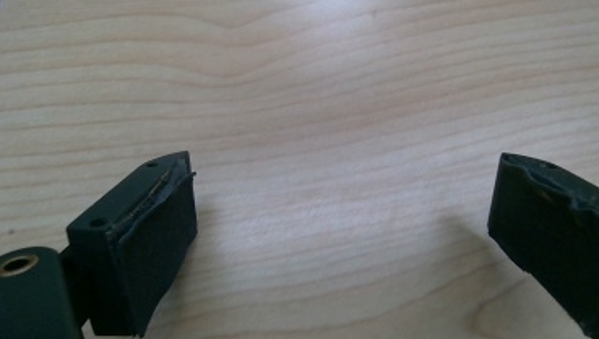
Question: For this image, determine the depth of pixel [148, 2]. I need it in mm. Number only.
Answer: 147

Question: For this image, determine the depth of pixel [216, 112]. I need it in mm. Number only.
Answer: 123

Question: For this image, determine the depth of pixel [78, 65]. I need it in mm. Number only.
Answer: 132

Question: For this image, determine the depth of pixel [114, 226]. I need it in mm. Number only.
Answer: 62

Question: For this image, determine the depth of pixel [580, 268]. I need it in mm. Number only.
Answer: 65

Question: For this image, determine the depth of pixel [591, 247]. I need it in mm. Number only.
Answer: 63

Question: What's the camera's distance to pixel [275, 304] in mm? Number only.
Answer: 97

